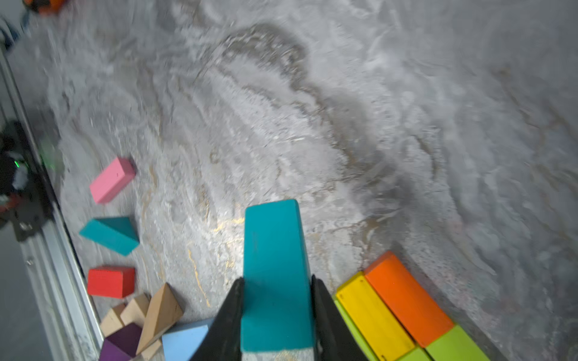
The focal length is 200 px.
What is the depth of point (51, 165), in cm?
30.9
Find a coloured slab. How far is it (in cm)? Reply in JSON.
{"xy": [454, 346], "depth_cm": 14.8}
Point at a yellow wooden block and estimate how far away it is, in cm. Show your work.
Location: (386, 336)
Edge pixels: (359, 329), (388, 308)
Apparent span = sqrt((388 - 359)^2 + (329 - 308)^2) = 36 px
True span ≈ 2.9 cm
Depth = focal length * true span / apparent span = 200 * 2.9 / 36 = 16.1 cm
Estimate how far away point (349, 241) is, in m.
0.189
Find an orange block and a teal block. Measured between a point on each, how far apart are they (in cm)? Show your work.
Orange block: pixel (414, 307), depth ≈ 15.7 cm
Teal block: pixel (278, 312), depth ≈ 8.0 cm
Difference across the image ≈ 11.4 cm
Depth difference = 15.7 - 8.0 = 7.7 cm
Straight-line distance = sqrt(difference across the image^2 + depth difference^2) = sqrt(11.4^2 + 7.7^2) = 13.8 cm
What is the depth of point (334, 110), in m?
0.205
